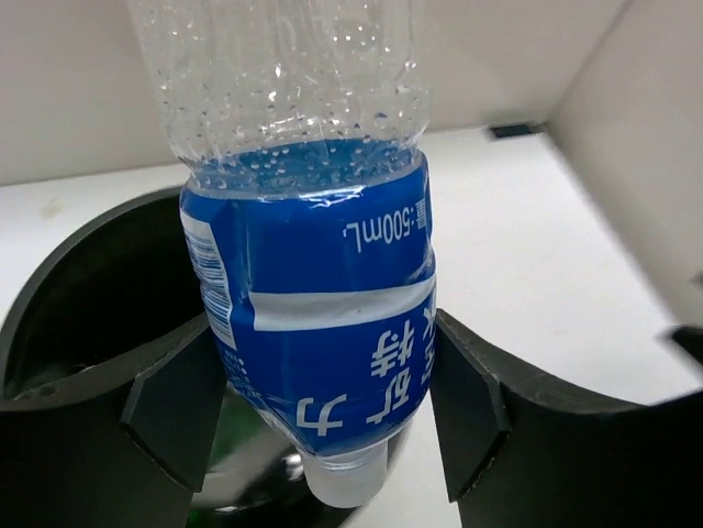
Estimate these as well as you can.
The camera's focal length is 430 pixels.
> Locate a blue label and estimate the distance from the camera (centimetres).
[313, 297], 9.0 centimeters
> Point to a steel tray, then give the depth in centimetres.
This image doesn't seem to have a steel tray in it.
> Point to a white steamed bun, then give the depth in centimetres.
I can't see the white steamed bun here.
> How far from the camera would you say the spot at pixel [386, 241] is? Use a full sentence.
The distance from the camera to the spot at pixel [386, 241] comes out to 9.0 centimeters.
